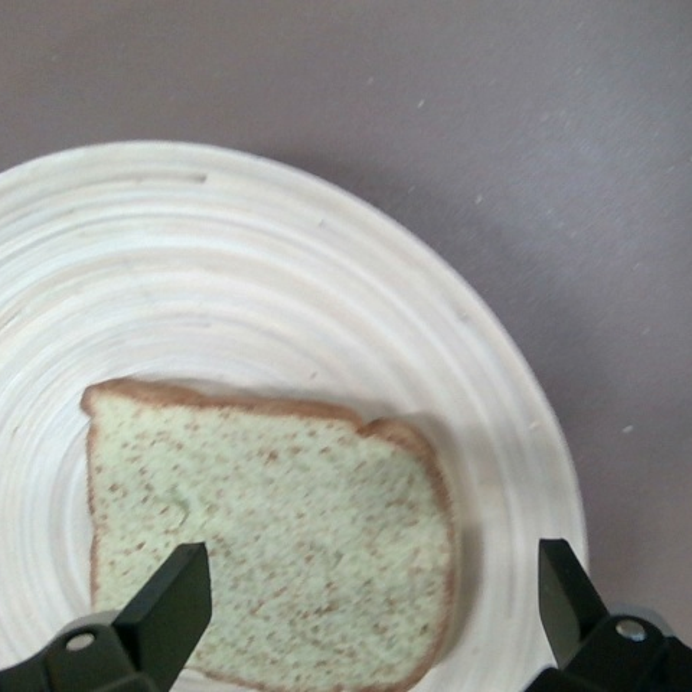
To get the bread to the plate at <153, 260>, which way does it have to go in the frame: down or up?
Up.
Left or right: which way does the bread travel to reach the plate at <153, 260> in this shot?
Left.
